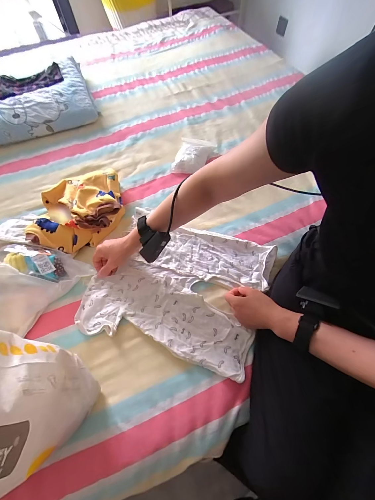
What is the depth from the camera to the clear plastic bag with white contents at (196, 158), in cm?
71.5
